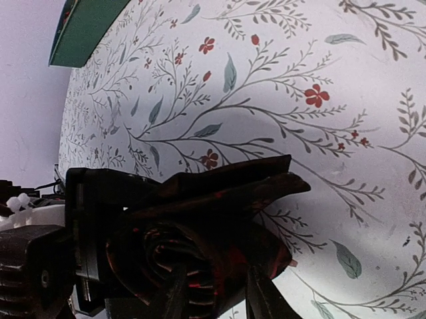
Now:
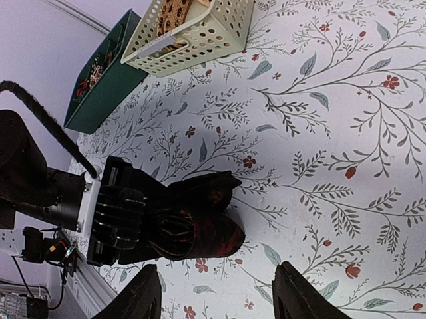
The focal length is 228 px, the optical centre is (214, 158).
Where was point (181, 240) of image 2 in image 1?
moved
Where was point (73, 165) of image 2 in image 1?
[67, 106]
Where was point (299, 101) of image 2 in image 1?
[400, 4]
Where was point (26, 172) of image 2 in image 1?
moved
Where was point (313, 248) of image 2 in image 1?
[415, 259]
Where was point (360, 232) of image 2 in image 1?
out of view
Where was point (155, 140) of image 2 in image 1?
[155, 63]
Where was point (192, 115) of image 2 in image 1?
[208, 21]
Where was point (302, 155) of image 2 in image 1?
[414, 97]
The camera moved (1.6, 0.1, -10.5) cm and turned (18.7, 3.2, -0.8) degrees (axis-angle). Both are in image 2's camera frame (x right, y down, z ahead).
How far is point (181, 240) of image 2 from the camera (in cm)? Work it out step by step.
Match in image 1: it moved, so can't triangulate
Depth by eye ≈ 17.6 cm
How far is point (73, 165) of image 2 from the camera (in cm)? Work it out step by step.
Match in image 1: (67, 106)
Lens distortion: too large to triangulate
Depth by eye ≈ 61.9 cm
